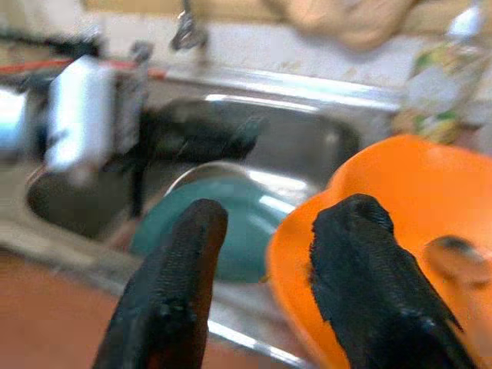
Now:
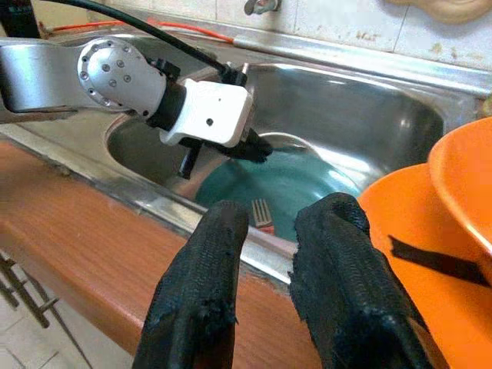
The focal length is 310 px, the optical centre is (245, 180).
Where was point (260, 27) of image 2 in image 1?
[191, 60]
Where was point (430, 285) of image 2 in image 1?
hidden
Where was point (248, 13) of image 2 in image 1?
[176, 48]
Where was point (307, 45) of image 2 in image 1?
[236, 75]
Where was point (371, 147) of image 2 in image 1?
[304, 166]
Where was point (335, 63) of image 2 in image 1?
[263, 90]
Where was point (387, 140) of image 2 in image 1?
[317, 159]
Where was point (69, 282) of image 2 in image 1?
out of view
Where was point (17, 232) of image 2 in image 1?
out of view
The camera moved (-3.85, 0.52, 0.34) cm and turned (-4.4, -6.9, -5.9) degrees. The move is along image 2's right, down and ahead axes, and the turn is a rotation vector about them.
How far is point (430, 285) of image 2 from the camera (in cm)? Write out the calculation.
In image 1: hidden, so can't triangulate
Estimated depth: about 18.0 cm
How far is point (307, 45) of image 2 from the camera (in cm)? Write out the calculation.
In image 1: (236, 75)
Lens distortion: small
With the camera's turn undone = (236, 75) rotated by (4.4, 6.9, 5.9) degrees = (286, 49)
Shift in x = 286 - 307 = -21 px
Pixels from centre = 286 - 245 = 41 px
Depth = (focal length * move right - pixels from centre * move ahead) / shift = (310 * (-3.85) - 41 * 0.34) / (-21) = (-1193.5 - 13.94) / (-21) = -1207.44 / (-21) = 57.5 cm
